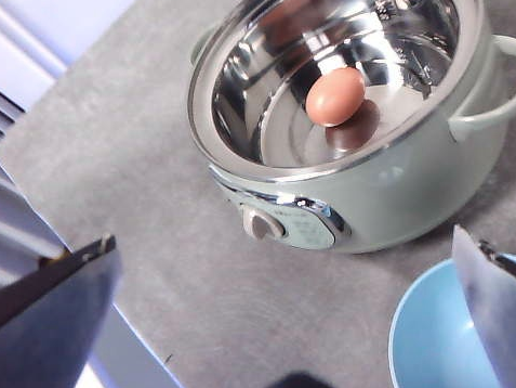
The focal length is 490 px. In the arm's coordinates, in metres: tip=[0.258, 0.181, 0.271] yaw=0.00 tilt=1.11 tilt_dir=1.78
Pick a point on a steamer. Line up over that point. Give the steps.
Steamer: at (370, 190)
Spot straight below the gripper: below the image
Offset right in the image ≈ -0.003 m
Offset up in the image ≈ 0.116 m
Image right, in the arm's axes = (cos(yaw), sin(yaw)) = (cos(0.00), sin(0.00)) = (1.000, 0.000)
Image up, in the arm's axes = (-sin(yaw), cos(yaw)) = (0.000, 1.000)
Move = offset right * image right + offset up * image up = -0.003 * (1.000, 0.000) + 0.116 * (0.000, 1.000) = (-0.003, 0.116) m
New position = tip + move = (0.258, 0.181) + (-0.003, 0.116) = (0.255, 0.297) m
Length of the move = sqrt((-0.003)^2 + 0.116^2) = 0.116 m
Lined up already (within 0.02 m)? 0.116 >= 0.02, so no
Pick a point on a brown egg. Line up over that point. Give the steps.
Brown egg: at (336, 95)
Spot straight below the gripper: below the image
Offset right in the image ≈ -0.025 m
Offset up in the image ≈ 0.232 m
Image right, in the arm's axes = (cos(yaw), sin(yaw)) = (cos(0.00), sin(0.00)) = (1.000, 0.000)
Image up, in the arm's axes = (-sin(yaw), cos(yaw)) = (0.000, 1.000)
Move = offset right * image right + offset up * image up = -0.025 * (1.000, 0.000) + 0.232 * (0.000, 1.000) = (-0.025, 0.232) m
New position = tip + move = (0.258, 0.181) + (-0.025, 0.232) = (0.233, 0.413) m
Length of the move = sqrt((-0.025)^2 + 0.232^2) = 0.233 m
Lined up already (within 0.02 m)? 0.233 >= 0.02, so no
